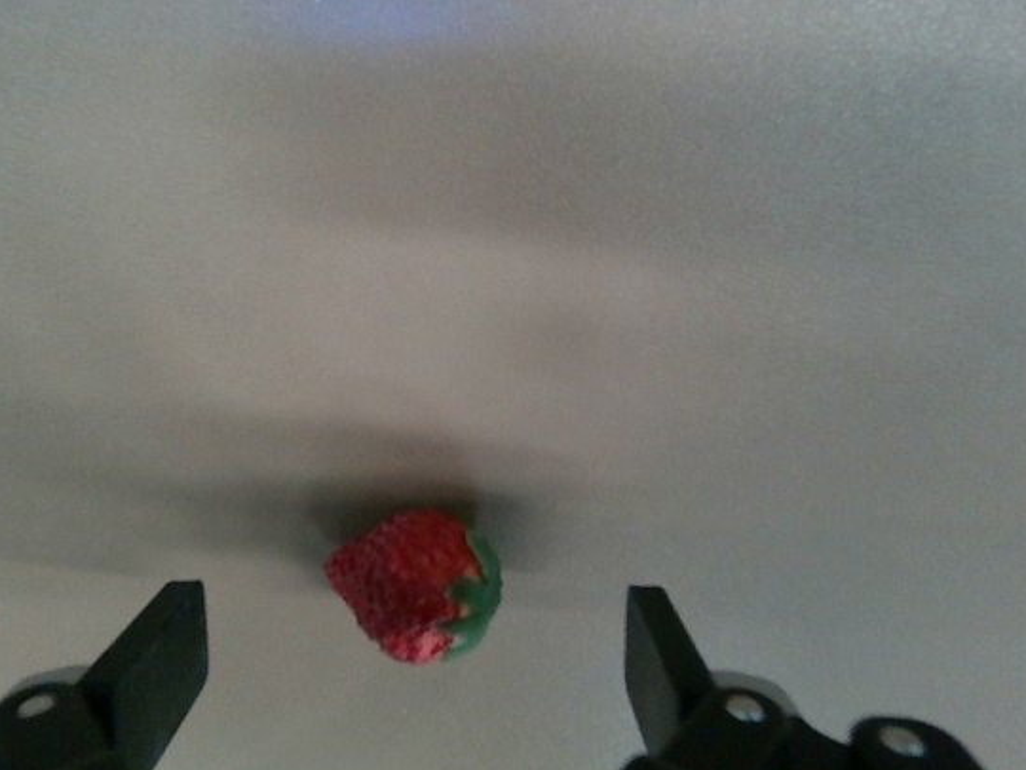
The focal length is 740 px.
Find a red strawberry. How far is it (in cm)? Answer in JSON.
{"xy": [418, 580], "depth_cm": 15.1}
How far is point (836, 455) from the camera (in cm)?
16.9
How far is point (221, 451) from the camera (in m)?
0.16
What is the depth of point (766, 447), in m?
0.17
